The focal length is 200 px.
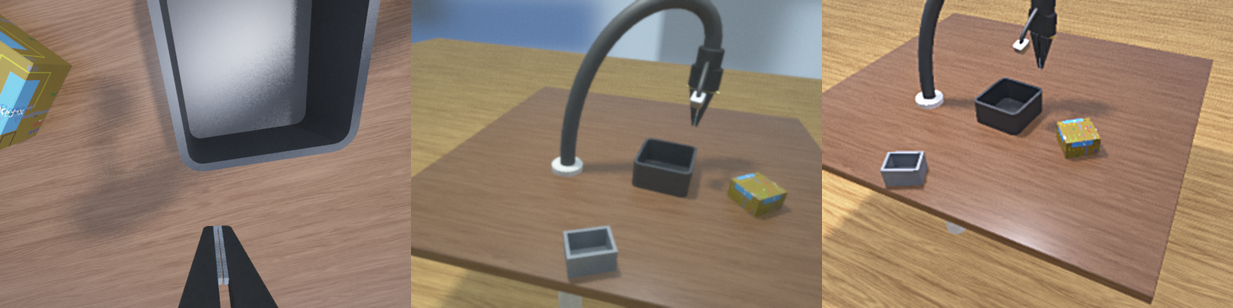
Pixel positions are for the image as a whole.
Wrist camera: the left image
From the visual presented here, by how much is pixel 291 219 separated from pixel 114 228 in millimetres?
272

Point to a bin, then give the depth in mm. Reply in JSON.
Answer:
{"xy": [263, 76], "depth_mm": 220}

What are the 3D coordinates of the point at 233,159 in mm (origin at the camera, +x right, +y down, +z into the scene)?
(26, 4, 177)

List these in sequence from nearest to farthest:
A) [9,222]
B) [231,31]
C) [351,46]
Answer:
[351,46] < [231,31] < [9,222]

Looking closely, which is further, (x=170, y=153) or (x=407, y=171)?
(x=407, y=171)

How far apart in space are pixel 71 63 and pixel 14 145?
0.417ft

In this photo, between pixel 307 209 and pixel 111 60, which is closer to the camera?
pixel 111 60

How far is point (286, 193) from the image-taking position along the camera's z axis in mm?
287

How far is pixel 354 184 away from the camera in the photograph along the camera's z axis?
0.288m

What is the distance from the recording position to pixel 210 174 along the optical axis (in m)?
0.268

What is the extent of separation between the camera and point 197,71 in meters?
0.215

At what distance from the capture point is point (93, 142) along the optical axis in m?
0.241

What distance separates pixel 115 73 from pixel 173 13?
8.7 centimetres

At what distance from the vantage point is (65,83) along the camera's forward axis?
8.45 inches

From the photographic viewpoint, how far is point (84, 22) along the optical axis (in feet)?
0.638

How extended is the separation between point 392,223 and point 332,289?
0.563ft

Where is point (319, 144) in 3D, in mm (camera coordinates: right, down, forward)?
(104, -8, 179)

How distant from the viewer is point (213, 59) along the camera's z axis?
0.692 feet
